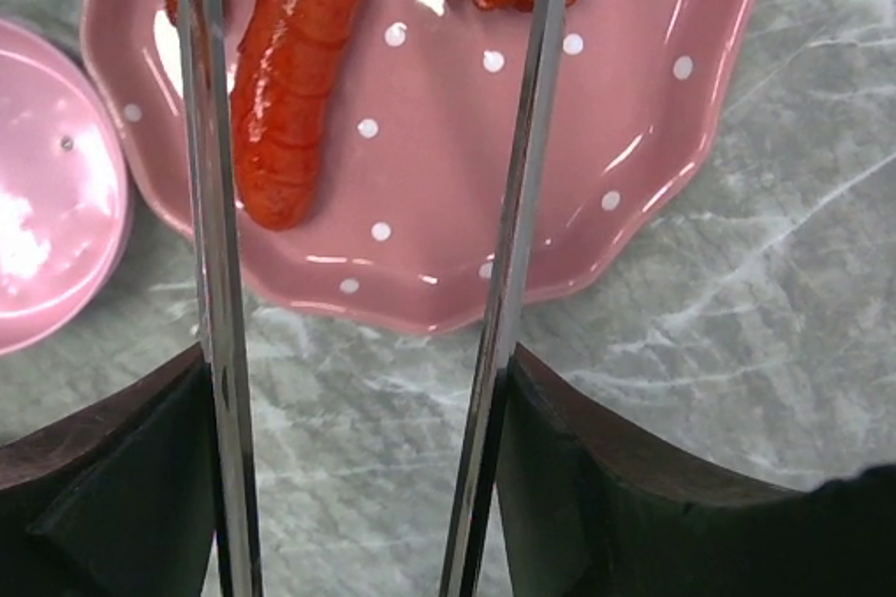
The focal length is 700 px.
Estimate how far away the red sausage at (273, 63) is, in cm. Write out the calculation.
Real span ~ 2.8 cm
Opposite edges: (240, 55), (335, 79)
Span in the image = sqrt((335 - 240)**2 + (79 - 55)**2) = 98 px
Distance = focal length * real span / span in the image = 700 * 2.8 / 98 = 20.0 cm
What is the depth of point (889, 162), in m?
0.223
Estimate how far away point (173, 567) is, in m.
0.104
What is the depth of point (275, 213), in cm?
21.6
